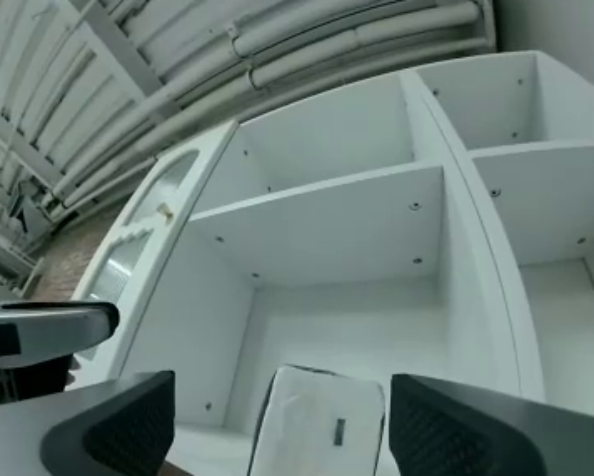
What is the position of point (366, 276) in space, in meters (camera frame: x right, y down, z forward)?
(0.131, 0.072, 0.464)

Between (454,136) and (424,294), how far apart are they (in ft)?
0.87

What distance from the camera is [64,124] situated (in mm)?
1764

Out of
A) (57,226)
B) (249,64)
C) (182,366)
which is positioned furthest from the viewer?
(57,226)

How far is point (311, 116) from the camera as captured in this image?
56.1cm

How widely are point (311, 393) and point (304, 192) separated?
0.24 meters

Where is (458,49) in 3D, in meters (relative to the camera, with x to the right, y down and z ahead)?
(0.681, -0.794, 0.828)

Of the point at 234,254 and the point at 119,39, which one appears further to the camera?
the point at 119,39

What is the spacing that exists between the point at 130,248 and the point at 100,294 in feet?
0.36

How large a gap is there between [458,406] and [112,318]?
0.19m

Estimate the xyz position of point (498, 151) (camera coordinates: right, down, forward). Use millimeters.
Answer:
(225, -98, 235)

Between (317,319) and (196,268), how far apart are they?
24.7 centimetres

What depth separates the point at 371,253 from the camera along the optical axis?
0.41 metres

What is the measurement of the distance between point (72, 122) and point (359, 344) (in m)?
2.88

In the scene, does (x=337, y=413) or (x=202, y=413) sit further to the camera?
(x=202, y=413)

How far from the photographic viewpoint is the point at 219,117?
1.32 meters

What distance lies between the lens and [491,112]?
0.45 metres

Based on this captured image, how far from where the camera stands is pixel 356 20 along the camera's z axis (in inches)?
34.97

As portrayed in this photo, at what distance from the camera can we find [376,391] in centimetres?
14.4

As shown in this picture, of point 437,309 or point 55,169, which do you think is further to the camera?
point 55,169

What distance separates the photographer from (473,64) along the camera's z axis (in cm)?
39.3

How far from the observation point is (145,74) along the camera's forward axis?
128.6 cm

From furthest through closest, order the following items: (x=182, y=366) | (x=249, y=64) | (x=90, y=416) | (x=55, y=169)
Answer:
(x=55, y=169), (x=249, y=64), (x=182, y=366), (x=90, y=416)
